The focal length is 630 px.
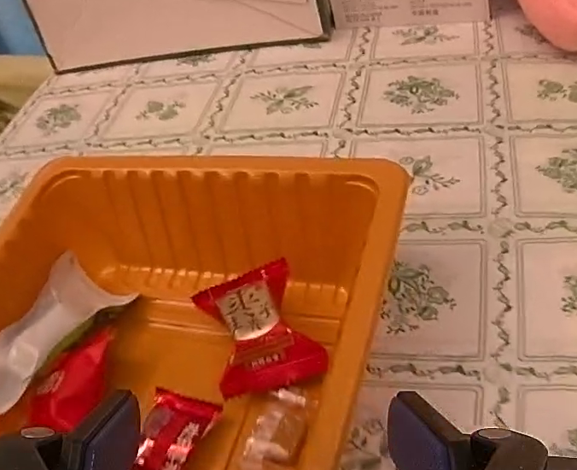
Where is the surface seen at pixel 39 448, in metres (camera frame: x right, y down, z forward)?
(-0.037, 0.032, 0.087)

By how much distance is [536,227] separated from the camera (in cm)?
33.1

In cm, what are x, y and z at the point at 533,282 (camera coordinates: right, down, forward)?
(12.6, 2.4, 31.0)

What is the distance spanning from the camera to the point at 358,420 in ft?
0.927

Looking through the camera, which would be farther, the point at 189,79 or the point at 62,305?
the point at 189,79

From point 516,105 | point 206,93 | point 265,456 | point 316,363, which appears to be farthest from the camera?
point 206,93

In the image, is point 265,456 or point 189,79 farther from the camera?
point 189,79

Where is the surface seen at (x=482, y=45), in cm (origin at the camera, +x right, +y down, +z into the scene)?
(15.1, -14.7, 46.6)

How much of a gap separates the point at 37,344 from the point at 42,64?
0.903 meters

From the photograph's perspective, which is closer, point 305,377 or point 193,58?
point 305,377

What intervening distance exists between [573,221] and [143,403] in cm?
24.8

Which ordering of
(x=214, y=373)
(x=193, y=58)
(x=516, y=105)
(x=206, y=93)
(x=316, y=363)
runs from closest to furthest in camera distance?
(x=316, y=363)
(x=214, y=373)
(x=516, y=105)
(x=206, y=93)
(x=193, y=58)

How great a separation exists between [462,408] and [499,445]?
0.642 ft

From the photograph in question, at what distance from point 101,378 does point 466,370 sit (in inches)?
7.03

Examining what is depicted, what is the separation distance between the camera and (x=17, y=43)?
4.058 feet

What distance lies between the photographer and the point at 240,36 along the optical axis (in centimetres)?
52.7

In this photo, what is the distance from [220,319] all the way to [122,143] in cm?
21.0

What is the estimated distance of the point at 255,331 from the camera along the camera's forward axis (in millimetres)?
290

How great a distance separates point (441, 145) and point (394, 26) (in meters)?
0.169

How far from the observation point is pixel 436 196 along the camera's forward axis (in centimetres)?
36.4

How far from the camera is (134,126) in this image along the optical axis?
1.596 feet

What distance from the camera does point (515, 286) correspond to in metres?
0.312

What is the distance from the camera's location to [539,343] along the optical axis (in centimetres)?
28.6
